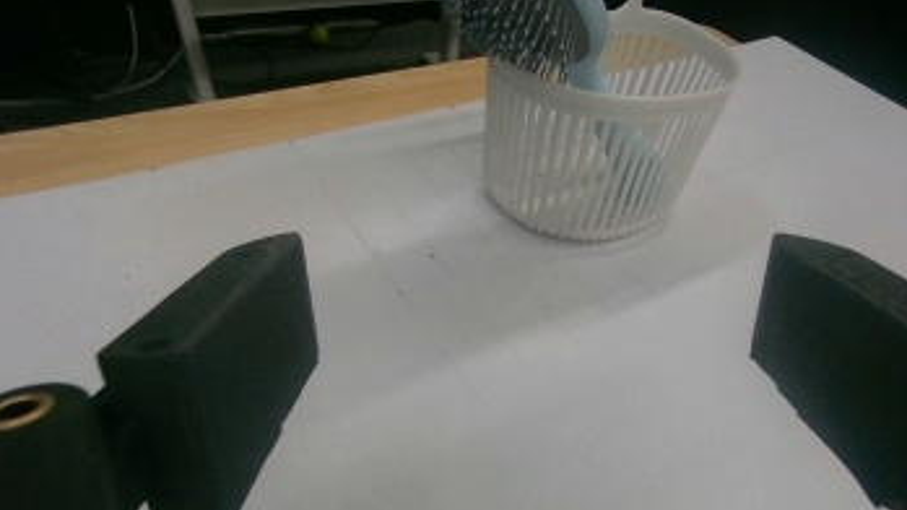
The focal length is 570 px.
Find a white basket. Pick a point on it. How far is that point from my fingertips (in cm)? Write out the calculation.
Where the fingertips would meet: pixel (532, 278), depth ≈ 10.8 cm
White basket: pixel (588, 152), depth ≈ 27.9 cm
Ahead = object depth − fingertip depth = 27.9 − 10.8 = 17.1 cm
Right of the fingertips ≈ 3.5 cm
Down from the fingertips ≈ -7.0 cm
Straight-line distance = √(ahead² + right² + down²) = √(17.1² + 3.5² + (-7.0)²) = 18.8 cm
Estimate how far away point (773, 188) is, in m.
0.40
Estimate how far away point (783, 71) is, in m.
0.54
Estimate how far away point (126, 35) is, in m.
1.51
